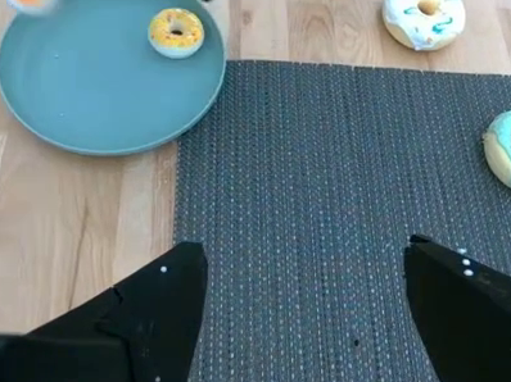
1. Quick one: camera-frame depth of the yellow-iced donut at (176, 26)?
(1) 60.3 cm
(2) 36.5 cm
2
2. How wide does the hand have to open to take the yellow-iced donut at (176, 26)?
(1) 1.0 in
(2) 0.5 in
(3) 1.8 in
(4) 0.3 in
3
